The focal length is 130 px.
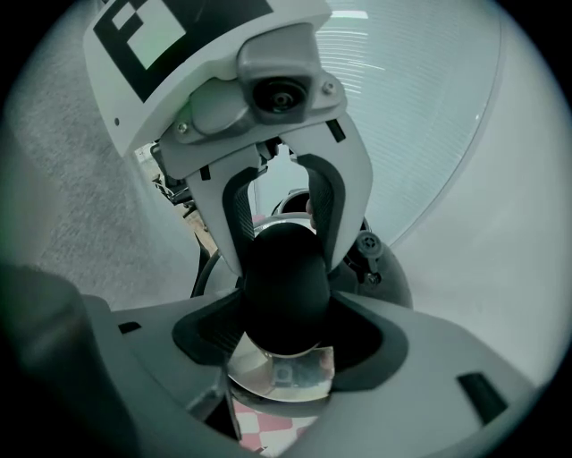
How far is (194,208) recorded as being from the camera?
1.51 meters

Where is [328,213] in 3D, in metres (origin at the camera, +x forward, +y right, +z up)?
(0.102, 0.032, 0.010)

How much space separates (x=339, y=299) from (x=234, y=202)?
96 millimetres

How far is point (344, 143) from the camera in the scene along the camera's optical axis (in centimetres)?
7.5

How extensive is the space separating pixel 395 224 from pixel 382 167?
300 mm

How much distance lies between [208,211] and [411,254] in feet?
2.77

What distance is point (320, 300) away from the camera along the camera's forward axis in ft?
0.24

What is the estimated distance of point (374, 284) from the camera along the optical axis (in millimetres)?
105

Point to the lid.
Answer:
(281, 370)

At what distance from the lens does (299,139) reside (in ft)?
0.24

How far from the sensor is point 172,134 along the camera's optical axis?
6.2cm

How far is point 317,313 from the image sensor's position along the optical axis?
0.227 ft

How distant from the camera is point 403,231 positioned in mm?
557

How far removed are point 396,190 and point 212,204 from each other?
69.1 centimetres

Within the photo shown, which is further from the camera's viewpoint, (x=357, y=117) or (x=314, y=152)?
(x=357, y=117)

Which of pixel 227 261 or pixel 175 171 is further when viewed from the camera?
pixel 227 261

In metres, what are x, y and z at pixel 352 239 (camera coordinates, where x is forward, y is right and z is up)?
(0.103, 0.053, -0.010)

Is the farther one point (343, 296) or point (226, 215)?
point (226, 215)
